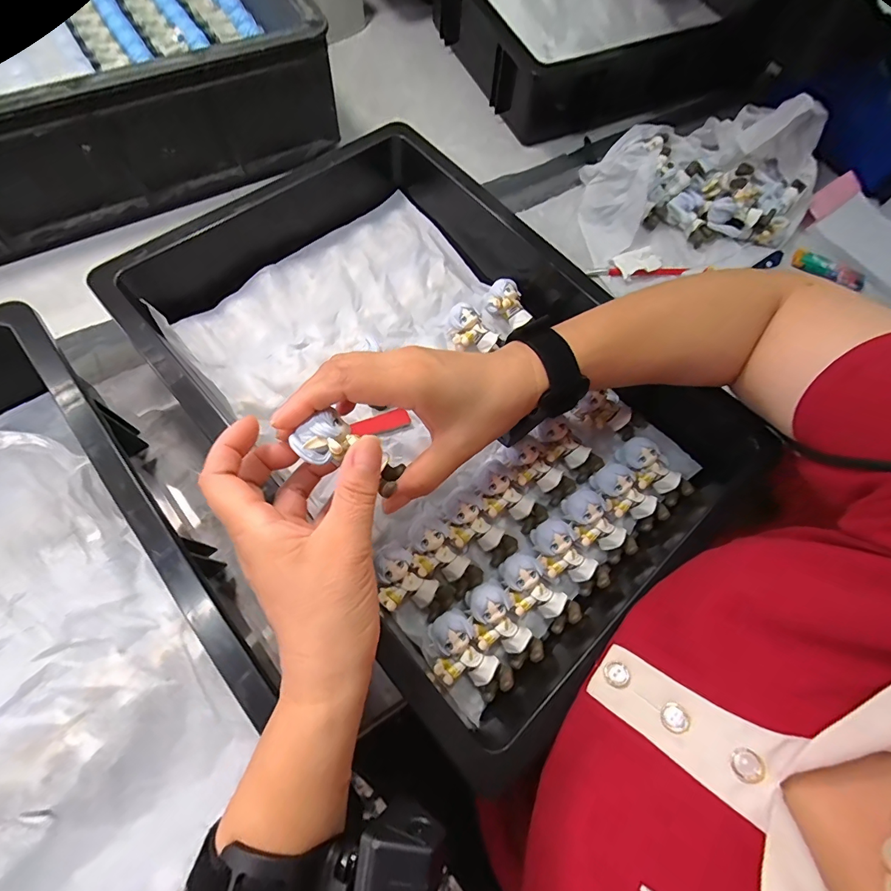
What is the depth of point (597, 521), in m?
0.312
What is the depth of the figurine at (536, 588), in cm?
30.7
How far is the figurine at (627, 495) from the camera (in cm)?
33.6
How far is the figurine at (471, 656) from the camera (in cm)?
28.4
